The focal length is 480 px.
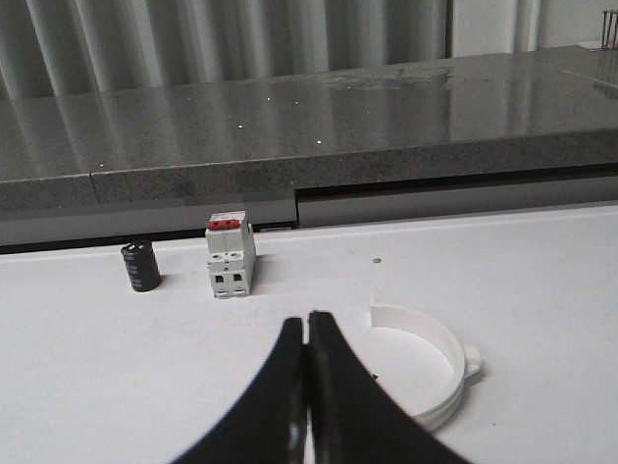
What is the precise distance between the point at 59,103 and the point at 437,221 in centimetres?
81.4

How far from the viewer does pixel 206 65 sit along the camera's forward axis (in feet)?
3.456

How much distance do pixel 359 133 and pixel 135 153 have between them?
282 mm

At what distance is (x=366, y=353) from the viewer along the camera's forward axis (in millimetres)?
389

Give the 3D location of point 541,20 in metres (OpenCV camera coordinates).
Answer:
(0.490, -0.446, 1.019)

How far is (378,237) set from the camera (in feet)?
1.828

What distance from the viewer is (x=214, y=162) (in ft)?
1.794

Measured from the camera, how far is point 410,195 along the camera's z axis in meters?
0.581

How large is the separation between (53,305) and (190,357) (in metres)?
0.187

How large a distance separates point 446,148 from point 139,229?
37.7 cm

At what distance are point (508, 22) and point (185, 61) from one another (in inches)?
27.42

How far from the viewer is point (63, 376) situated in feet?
1.304

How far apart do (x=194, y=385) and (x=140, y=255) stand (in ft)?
0.543

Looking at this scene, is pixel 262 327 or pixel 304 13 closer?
pixel 262 327

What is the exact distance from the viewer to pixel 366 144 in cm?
55.6

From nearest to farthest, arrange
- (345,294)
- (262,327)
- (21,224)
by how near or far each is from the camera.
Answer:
(262,327)
(345,294)
(21,224)

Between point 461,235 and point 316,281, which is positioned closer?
point 316,281

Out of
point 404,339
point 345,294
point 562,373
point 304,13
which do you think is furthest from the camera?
point 304,13

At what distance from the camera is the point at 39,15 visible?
39.33 inches

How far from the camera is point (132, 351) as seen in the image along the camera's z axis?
0.417 metres

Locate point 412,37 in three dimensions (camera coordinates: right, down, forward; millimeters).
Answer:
(222, -418, 1037)

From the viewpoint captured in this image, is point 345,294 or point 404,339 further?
point 345,294

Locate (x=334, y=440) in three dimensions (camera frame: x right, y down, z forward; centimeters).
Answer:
(0.4, 2.9, 6.9)
